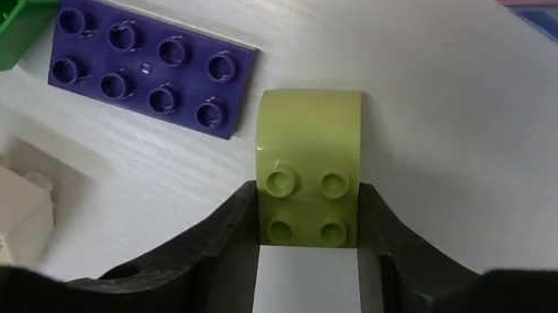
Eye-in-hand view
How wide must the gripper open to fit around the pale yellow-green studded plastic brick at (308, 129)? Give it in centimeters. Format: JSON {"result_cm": 3.1}
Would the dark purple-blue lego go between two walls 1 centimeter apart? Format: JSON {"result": false}
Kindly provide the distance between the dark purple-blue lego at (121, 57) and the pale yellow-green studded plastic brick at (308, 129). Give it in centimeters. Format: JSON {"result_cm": 6.6}
